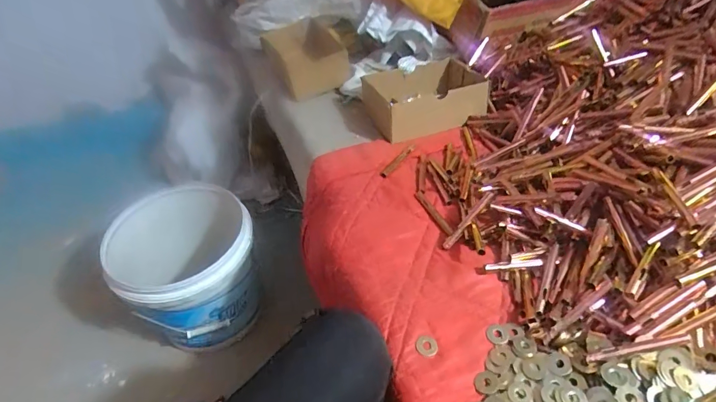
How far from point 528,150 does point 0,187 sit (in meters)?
1.544

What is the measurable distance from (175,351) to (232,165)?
504mm

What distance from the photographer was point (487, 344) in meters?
0.411

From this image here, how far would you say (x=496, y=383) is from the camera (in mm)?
381

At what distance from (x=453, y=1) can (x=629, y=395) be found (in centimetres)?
68.4

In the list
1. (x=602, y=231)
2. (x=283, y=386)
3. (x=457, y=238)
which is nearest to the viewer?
(x=283, y=386)

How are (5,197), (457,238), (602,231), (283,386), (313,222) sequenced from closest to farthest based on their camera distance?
1. (283,386)
2. (602,231)
3. (457,238)
4. (313,222)
5. (5,197)

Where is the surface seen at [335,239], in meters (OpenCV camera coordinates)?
(-0.029, 0.050, 0.532)

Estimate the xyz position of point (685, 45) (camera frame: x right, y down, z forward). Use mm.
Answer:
(429, -204, 536)

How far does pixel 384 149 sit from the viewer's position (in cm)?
66.0

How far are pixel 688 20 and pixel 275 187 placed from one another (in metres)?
0.946

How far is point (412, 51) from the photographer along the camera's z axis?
0.881m

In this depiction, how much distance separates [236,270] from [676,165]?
2.169 ft

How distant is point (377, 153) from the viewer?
2.113ft

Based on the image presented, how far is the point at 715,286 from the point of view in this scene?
1.250 feet

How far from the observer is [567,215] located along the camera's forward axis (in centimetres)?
47.7

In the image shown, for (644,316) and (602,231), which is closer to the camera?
(644,316)

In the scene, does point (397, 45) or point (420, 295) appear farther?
point (397, 45)

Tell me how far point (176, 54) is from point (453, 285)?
1.036 meters

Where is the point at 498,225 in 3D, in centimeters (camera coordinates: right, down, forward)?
(17.1, 3.0, 49.9)

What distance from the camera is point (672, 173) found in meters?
0.455

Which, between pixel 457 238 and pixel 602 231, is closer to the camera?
pixel 602 231

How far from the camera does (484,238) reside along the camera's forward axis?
1.644ft
